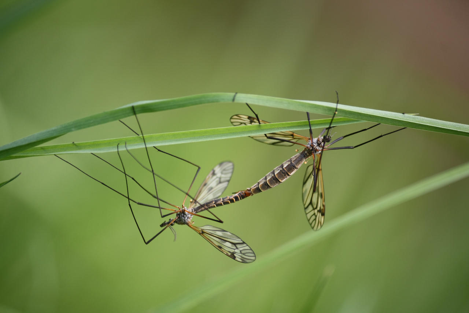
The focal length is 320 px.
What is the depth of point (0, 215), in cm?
6.9
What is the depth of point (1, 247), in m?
0.067
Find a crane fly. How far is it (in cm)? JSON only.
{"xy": [193, 207], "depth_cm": 6.1}
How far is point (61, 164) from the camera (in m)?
0.082
